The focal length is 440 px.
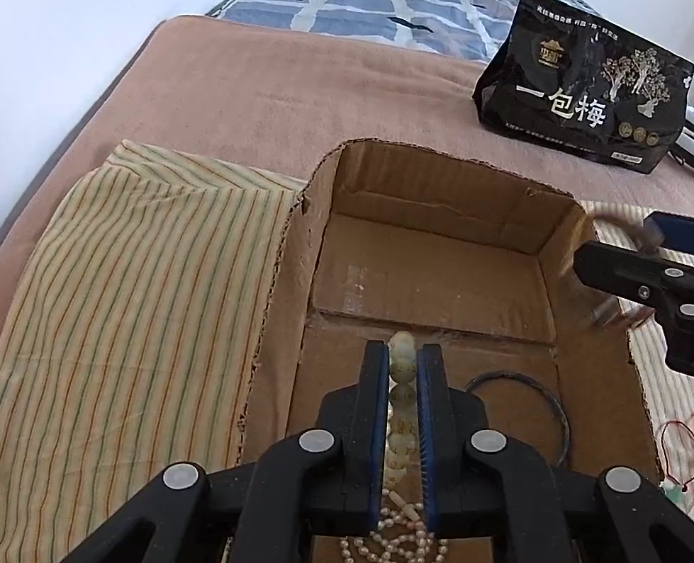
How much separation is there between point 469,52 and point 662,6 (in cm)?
144.6

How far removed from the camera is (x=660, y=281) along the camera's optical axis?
12.5cm

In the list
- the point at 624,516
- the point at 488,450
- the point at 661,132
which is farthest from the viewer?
the point at 661,132

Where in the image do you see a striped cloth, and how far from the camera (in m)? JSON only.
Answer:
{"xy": [115, 328], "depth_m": 0.220}

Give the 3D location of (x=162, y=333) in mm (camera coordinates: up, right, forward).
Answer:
(-30, -102, 224)

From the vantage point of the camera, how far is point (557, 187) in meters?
0.36

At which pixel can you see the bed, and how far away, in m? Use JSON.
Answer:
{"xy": [256, 95], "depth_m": 0.383}

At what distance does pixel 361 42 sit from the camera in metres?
0.48

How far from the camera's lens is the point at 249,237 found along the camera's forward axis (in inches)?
10.65

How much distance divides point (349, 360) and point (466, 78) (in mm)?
398

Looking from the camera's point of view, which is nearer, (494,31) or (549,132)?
(549,132)

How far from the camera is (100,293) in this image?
230 millimetres

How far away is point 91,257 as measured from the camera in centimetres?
24.3

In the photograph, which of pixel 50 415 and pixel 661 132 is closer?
pixel 50 415

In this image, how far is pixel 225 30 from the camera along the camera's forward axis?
0.45m

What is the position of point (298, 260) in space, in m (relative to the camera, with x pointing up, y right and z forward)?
(0.010, -0.025, 0.218)

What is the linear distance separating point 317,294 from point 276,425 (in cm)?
8.8

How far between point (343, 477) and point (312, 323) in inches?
6.70

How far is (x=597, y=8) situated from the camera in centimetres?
123.9

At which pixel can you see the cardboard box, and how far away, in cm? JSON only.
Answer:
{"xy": [285, 293], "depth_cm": 19.5}
